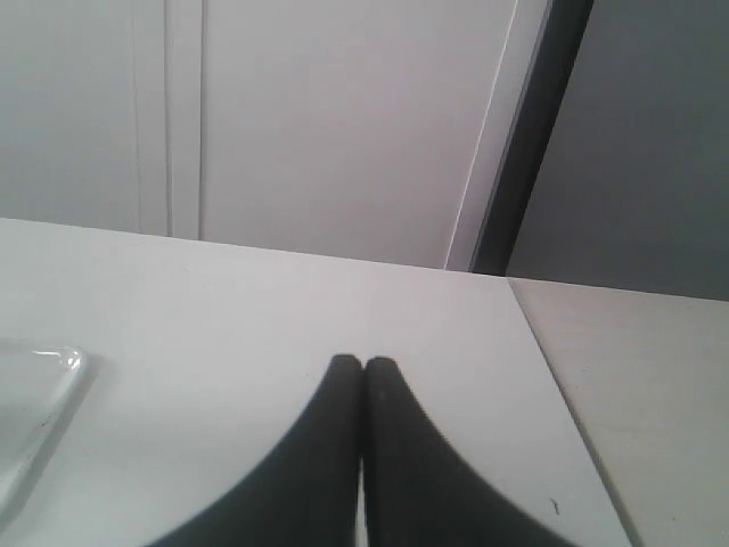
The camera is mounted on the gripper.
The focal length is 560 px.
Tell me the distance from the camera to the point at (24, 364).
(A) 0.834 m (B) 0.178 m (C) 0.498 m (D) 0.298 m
C
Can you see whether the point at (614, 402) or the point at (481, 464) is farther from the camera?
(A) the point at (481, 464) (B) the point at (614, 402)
B
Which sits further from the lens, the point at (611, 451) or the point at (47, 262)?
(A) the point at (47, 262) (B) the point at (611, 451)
A
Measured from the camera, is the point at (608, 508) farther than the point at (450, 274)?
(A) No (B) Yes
A
